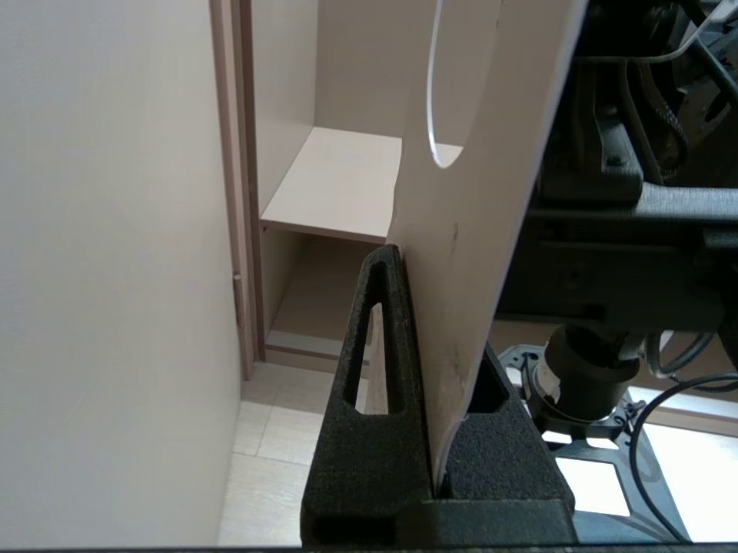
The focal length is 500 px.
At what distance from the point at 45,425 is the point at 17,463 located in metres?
0.040

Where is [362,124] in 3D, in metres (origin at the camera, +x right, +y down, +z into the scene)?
(-0.018, -0.424, 1.400)

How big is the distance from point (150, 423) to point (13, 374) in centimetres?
29.0

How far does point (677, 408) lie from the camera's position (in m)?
1.220

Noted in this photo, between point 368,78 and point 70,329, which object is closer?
point 70,329

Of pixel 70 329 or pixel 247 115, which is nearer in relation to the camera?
pixel 70 329

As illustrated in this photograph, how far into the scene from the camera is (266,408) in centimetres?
113.0

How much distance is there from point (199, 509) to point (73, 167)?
0.665 metres

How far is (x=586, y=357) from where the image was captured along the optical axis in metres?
0.471

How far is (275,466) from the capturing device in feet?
3.383

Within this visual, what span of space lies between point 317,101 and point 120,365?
102.9cm

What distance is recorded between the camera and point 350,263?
1482 mm

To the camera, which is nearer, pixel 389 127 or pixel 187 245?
pixel 187 245

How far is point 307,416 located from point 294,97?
725 millimetres

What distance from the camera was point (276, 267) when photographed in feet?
3.845

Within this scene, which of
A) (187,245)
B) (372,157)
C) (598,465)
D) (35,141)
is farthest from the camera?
(372,157)

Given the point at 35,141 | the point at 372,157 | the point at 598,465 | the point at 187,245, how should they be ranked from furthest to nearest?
the point at 372,157 > the point at 187,245 > the point at 598,465 > the point at 35,141

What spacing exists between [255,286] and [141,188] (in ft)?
1.740

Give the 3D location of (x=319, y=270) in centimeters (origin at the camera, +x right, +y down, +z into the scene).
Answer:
(-14.1, -1.9, 143.3)

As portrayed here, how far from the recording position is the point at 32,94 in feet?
1.202

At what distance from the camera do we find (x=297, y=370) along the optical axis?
1.223 metres

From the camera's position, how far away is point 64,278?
1.411ft

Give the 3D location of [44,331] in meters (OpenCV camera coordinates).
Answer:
(-0.268, 0.045, 0.407)
